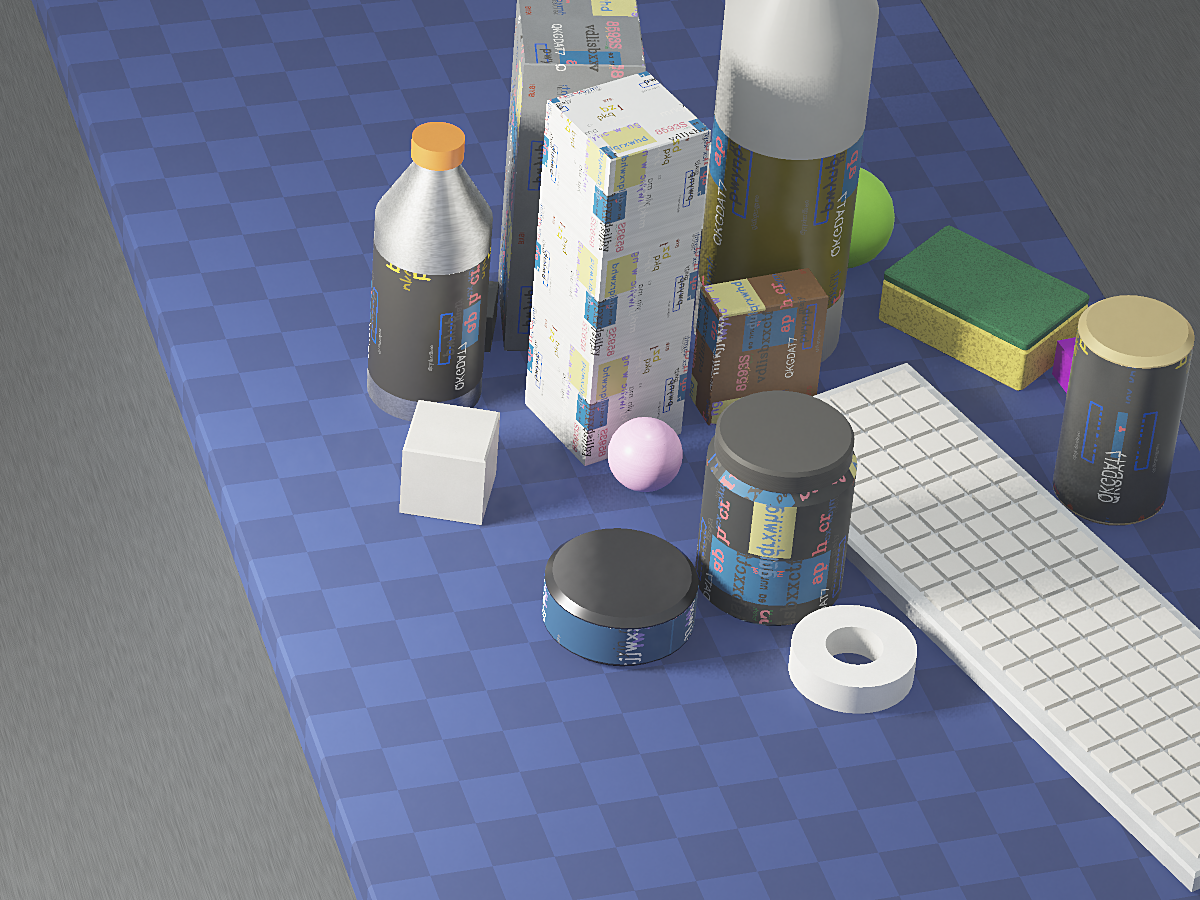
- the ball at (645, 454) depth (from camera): 271 centimeters.
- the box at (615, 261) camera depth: 266 centimeters.
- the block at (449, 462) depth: 267 centimeters.
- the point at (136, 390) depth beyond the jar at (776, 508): 140 centimeters.
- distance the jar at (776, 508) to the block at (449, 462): 20 centimeters.
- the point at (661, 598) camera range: 261 centimeters.
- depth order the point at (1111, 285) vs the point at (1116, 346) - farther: The point at (1111, 285).
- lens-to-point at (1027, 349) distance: 281 centimeters.
